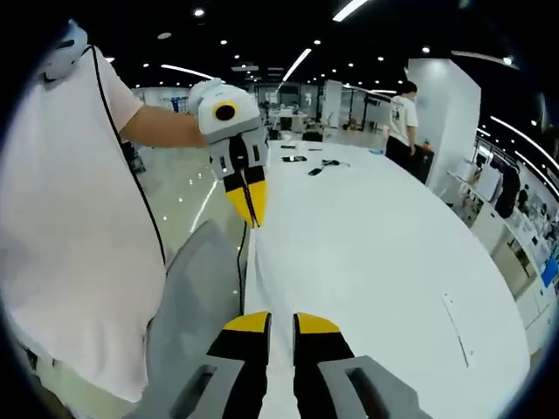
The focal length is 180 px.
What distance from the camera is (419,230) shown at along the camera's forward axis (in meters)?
0.62

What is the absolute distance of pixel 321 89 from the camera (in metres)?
5.15

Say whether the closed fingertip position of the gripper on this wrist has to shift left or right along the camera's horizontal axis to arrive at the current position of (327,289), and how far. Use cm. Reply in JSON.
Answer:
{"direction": "right", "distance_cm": 10.8}

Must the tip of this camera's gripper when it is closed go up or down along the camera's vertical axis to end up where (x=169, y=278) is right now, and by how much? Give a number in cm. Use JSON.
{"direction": "down", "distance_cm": 3.8}

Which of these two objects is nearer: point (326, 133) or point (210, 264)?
point (210, 264)

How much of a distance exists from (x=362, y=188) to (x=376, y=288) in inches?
24.22

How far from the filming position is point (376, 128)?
552.0 centimetres

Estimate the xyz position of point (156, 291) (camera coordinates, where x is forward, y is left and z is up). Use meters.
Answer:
(0.224, 0.190, -0.102)

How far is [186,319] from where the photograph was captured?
26.0cm

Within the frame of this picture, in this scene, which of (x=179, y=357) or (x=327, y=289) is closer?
(x=179, y=357)

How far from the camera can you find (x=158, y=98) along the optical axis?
373.7cm

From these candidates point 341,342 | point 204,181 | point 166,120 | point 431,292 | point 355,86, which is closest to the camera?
point 341,342

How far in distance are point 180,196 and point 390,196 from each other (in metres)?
2.92

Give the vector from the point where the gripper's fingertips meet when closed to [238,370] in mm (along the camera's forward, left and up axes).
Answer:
(-79, 26, 4)

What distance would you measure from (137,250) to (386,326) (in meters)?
0.51

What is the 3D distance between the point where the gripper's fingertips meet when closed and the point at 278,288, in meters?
0.32

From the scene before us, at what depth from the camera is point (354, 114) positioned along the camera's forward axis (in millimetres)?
5497

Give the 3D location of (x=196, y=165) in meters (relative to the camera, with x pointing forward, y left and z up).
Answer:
(3.750, 1.897, 1.363)

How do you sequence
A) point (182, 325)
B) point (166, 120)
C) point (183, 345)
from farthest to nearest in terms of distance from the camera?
point (166, 120)
point (182, 325)
point (183, 345)

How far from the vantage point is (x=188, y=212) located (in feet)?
7.83

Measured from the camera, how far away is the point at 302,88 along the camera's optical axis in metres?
5.22

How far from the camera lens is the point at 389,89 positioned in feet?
13.91

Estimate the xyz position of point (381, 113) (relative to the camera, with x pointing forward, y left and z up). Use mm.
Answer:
(5090, -3695, 4073)

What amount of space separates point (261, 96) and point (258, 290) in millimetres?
6982

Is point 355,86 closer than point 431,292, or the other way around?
point 431,292

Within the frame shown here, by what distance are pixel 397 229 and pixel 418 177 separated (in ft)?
7.59

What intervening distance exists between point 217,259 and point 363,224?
519 mm
